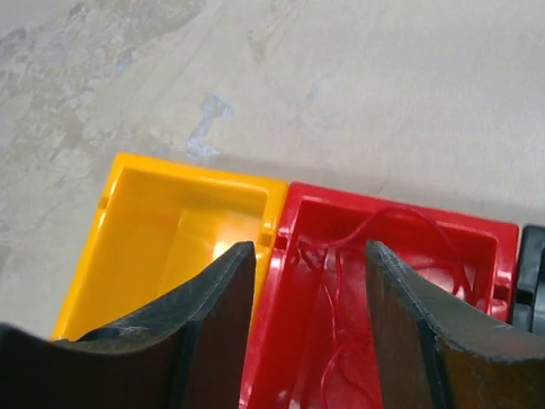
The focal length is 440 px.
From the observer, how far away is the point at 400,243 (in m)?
0.270

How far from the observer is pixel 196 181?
0.880 feet

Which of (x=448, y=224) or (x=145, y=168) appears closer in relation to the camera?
(x=448, y=224)

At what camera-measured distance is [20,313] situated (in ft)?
1.259

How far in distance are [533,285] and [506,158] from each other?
4.75 inches

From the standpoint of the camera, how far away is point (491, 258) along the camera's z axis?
20.5 cm

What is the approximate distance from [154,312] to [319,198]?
15.7 cm

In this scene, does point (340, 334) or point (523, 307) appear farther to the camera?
point (340, 334)

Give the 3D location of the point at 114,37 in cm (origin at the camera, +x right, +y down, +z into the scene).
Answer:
(-15.0, -15.9, 43.1)

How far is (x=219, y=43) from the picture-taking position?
0.388 meters

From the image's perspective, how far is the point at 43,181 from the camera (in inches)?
16.26

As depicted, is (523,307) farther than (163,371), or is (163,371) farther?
(523,307)

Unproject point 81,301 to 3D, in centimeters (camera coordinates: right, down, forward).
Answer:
(-11.4, 5.8, 27.7)

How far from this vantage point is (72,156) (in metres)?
0.409

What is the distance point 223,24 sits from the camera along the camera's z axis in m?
0.391

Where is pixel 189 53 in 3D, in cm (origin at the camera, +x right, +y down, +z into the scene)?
(-7.2, -13.3, 39.5)

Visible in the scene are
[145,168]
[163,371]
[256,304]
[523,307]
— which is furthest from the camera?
[145,168]

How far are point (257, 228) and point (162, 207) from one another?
0.069 metres

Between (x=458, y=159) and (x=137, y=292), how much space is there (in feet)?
0.797

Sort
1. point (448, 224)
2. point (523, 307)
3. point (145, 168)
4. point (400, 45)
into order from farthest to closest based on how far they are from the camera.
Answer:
point (400, 45) → point (145, 168) → point (448, 224) → point (523, 307)

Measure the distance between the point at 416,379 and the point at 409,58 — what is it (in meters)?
0.296

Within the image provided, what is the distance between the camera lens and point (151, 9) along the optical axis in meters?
0.425

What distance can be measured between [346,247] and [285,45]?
0.177 metres
